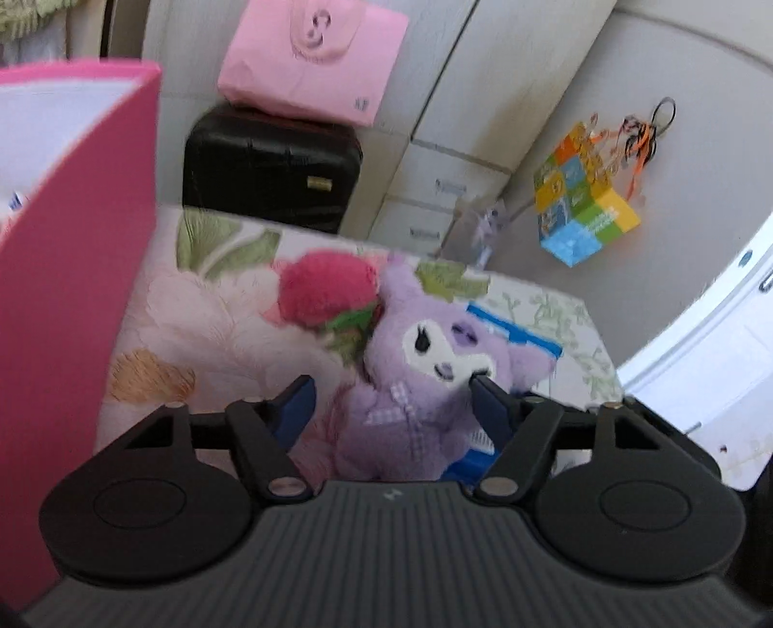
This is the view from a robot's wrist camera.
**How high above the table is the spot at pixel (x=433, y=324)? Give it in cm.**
5.0 cm

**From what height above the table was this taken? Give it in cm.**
16.7 cm

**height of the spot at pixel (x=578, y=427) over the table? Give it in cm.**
10.8 cm

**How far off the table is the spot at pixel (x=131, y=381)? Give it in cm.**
0.0 cm

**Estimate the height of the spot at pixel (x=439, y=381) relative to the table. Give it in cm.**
4.4 cm

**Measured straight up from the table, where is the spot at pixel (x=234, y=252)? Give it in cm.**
0.0 cm

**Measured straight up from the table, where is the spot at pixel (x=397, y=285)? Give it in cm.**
4.6 cm

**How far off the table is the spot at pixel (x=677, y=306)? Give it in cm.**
2.4 cm

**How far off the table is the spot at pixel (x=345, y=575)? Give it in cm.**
11.4 cm

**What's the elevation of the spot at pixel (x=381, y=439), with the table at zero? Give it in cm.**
2.6 cm

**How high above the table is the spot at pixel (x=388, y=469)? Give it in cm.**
2.0 cm

